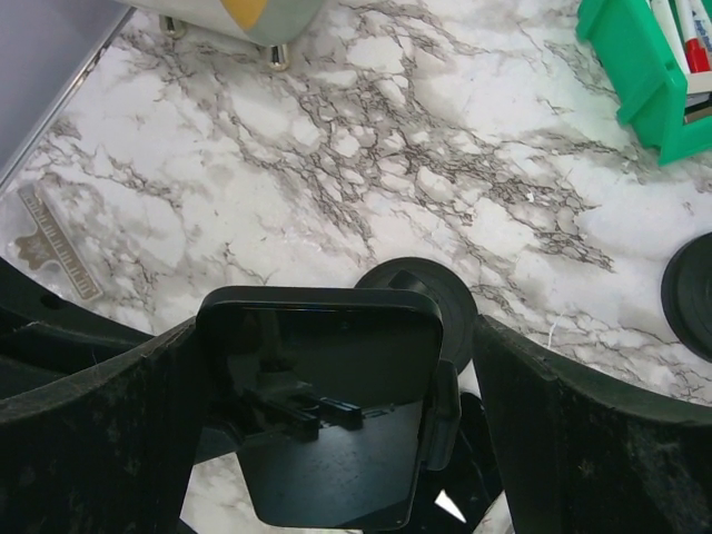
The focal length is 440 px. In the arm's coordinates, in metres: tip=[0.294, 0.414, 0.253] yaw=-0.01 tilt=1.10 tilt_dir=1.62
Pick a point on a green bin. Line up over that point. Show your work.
Green bin: at (621, 28)
Where the gripper would land: (342, 327)
Offset right in the picture ~ 0.198 m
Offset up in the picture ~ 0.248 m
Picture right, in the arm's axes = (cos(yaw), sin(yaw)) = (cos(-0.01), sin(-0.01)) = (1.000, -0.010)
Picture up, in the arm's axes = (-sin(yaw), cos(yaw)) = (0.010, 1.000)
Move = offset right * picture right + offset up * picture up = 0.198 * (1.000, -0.010) + 0.248 * (0.010, 1.000) = (0.200, 0.246) m
Goal = tip + move = (0.294, 0.414) + (0.200, 0.246) = (0.494, 0.660) m
Distance to move = sqrt(0.200**2 + 0.246**2) = 0.317 m
Already lined up (within 0.02 m)? 0.317 >= 0.02, so no
